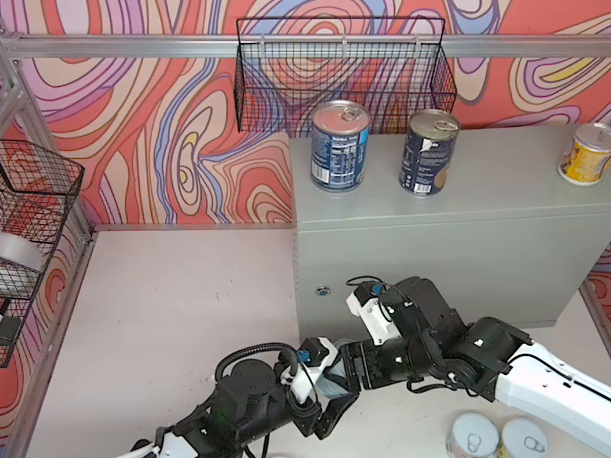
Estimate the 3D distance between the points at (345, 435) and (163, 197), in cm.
70.5
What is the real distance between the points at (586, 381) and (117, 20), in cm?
93.3
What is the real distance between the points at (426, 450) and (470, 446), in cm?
8.3
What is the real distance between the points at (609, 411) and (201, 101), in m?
0.895
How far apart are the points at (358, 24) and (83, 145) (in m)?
0.632
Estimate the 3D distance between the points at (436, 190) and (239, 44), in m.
0.439
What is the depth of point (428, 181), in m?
0.774
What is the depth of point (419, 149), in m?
0.734
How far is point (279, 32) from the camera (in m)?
0.940
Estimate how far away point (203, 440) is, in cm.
62.1
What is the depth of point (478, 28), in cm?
94.6
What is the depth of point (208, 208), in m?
1.242
